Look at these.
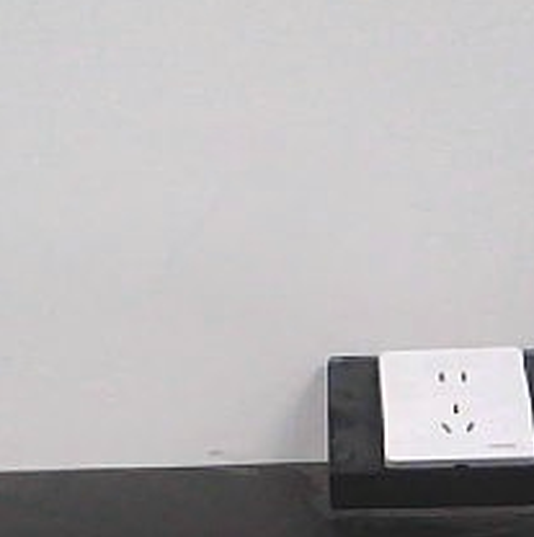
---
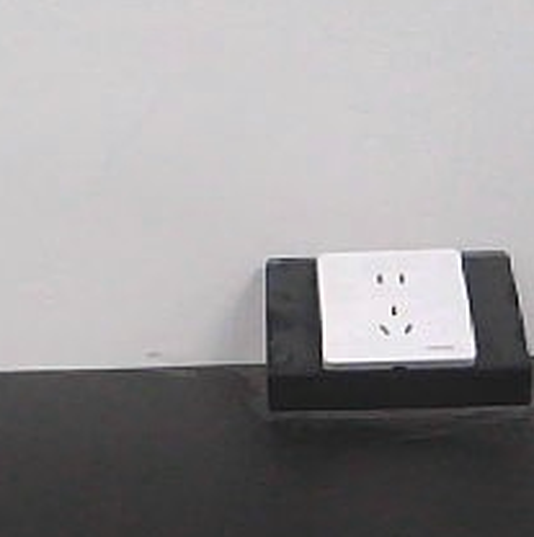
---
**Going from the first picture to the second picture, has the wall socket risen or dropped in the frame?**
risen

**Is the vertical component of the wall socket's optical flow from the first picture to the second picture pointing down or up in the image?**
up

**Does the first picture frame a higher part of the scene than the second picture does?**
yes

